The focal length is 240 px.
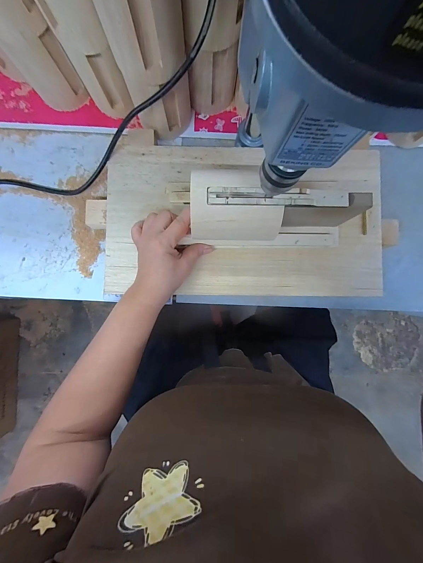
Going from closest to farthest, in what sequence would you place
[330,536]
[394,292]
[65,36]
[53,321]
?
1. [330,536]
2. [65,36]
3. [394,292]
4. [53,321]

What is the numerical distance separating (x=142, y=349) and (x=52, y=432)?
11.2 centimetres

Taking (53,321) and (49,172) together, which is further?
(53,321)

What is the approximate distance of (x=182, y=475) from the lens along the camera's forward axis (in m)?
0.16

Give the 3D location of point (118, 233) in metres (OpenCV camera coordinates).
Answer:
(-0.131, -0.067, 0.332)

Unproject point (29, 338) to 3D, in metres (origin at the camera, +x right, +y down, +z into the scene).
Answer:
(-0.789, 0.249, 1.024)

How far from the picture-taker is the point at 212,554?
0.12m

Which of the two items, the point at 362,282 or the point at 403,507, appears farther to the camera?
the point at 362,282

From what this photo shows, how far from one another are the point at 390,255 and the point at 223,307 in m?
0.36

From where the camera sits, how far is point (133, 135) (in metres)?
0.34

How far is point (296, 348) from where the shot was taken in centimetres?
44.5

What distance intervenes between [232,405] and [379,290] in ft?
0.88

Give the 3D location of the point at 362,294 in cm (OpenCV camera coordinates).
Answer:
(21.5, 1.8, 33.7)

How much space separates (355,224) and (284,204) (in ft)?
0.52

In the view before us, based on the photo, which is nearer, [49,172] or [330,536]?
[330,536]

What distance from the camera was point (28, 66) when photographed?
0.31 meters

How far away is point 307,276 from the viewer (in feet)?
1.10

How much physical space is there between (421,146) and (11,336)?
1332mm

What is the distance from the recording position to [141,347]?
28.5 centimetres

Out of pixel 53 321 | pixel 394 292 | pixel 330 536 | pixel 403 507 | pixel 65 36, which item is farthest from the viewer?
pixel 53 321

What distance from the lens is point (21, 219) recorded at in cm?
36.2

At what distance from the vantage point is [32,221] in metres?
0.36

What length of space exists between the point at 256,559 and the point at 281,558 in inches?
0.49
